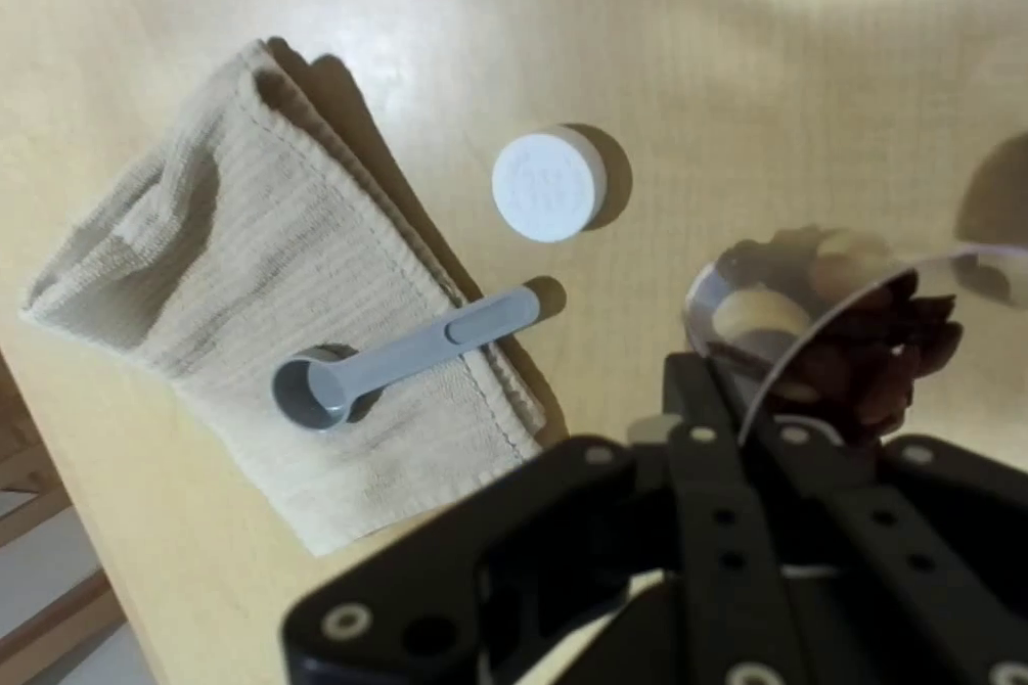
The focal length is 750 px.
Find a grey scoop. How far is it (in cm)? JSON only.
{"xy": [407, 352], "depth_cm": 34.3}
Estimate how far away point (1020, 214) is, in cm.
26.4
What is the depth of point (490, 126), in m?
0.31
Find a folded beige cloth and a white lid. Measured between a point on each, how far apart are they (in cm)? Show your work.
Folded beige cloth: at (223, 252), depth ≈ 35.9 cm
White lid: at (548, 187), depth ≈ 29.4 cm
Difference in the image plane ≈ 15.9 cm
Depth difference = 35.9 − 29.4 = 6.5 cm
Straight-line distance = √(difference in the image plane² + depth difference²) = √(15.9² + 6.5²) = 17.2 cm
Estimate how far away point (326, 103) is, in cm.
33.2
